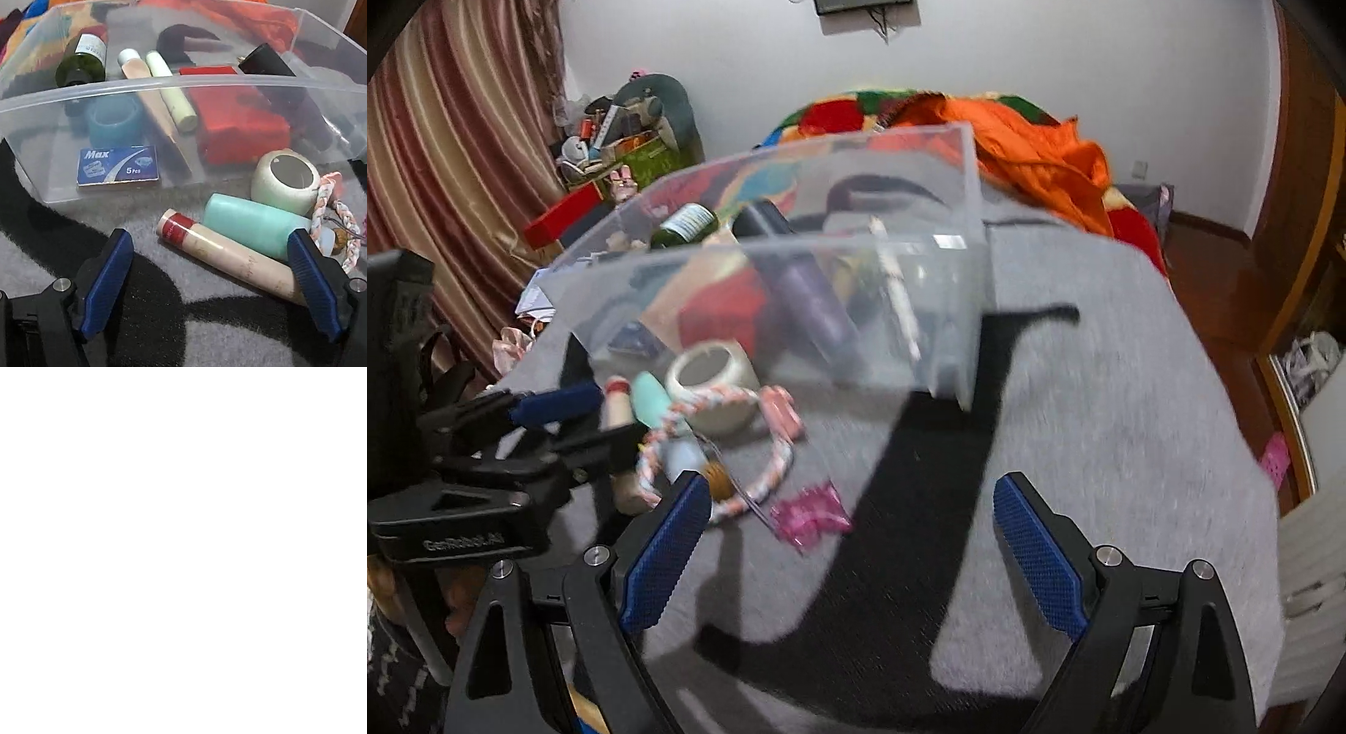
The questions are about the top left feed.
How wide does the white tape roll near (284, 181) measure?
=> A gripper closing on the white tape roll near (284, 181) needs an opening of about 1.4 in.
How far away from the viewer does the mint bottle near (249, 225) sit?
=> In camera coordinates, the mint bottle near (249, 225) has a depth of 4.8 in.
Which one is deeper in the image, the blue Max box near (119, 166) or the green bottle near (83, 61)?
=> Checking the green bottle near (83, 61) against the blue Max box near (119, 166), the farther from the camera turns out to be the green bottle.
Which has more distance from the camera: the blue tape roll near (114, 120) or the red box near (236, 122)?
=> Ranking the red box near (236, 122) and the blue tape roll near (114, 120) by depth, the farther comes out as the red box.
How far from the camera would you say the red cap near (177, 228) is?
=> Seen from the camera, the red cap near (177, 228) lies at a depth of 4.6 in.
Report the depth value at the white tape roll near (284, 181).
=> In this image, the depth of the white tape roll near (284, 181) is roughly 5.3 in.
